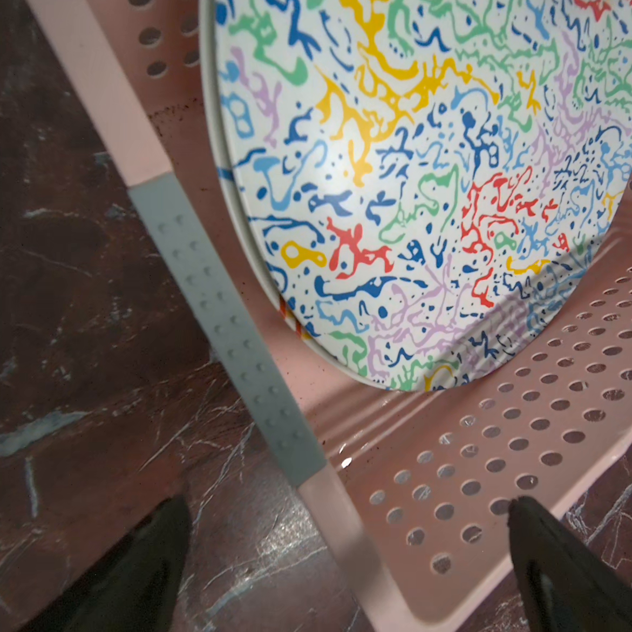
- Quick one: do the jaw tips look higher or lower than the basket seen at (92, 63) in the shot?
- lower
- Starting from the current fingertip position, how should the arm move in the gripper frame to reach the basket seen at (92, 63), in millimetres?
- left: 57 mm, then up: 97 mm, then forward: 34 mm
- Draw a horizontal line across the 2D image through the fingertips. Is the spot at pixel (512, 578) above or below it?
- below
